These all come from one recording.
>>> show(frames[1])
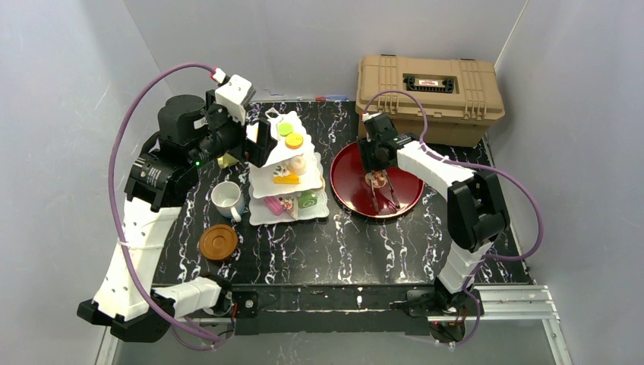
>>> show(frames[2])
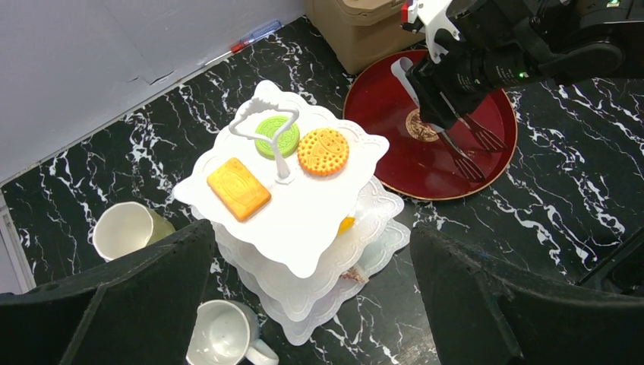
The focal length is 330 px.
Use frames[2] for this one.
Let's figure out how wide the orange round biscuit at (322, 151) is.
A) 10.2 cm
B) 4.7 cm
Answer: B
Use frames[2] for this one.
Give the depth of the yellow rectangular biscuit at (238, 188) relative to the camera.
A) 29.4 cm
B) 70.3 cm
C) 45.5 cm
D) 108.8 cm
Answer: A
